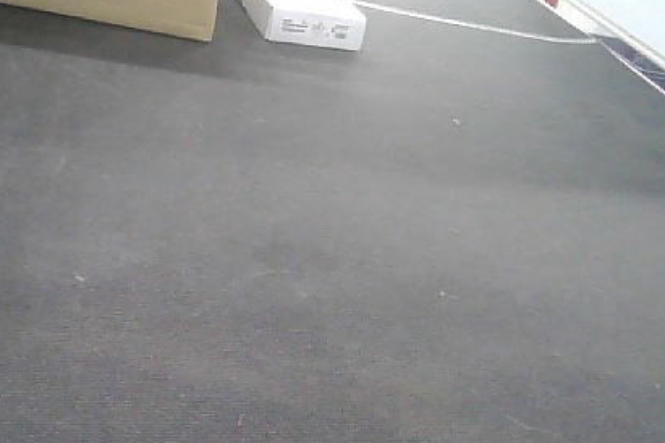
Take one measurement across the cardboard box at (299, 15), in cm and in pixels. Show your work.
Physical size ≈ 15.4 cm
Opposite edges: (249, 15), (363, 15)
Size in the image = 363 − 249 = 114 px
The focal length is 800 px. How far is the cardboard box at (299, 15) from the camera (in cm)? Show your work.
Depth = focal length × physical size ÷ size in the image = 800 × 15.4 ÷ 114 = 108.1 cm
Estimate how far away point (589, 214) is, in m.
0.852
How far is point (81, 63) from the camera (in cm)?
85.1
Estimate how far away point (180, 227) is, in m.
0.630
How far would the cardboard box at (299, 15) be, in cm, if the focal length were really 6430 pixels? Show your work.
Depth = focal length × physical size ÷ size in the image = 6430 × 15.4 ÷ 114 = 868.6 cm
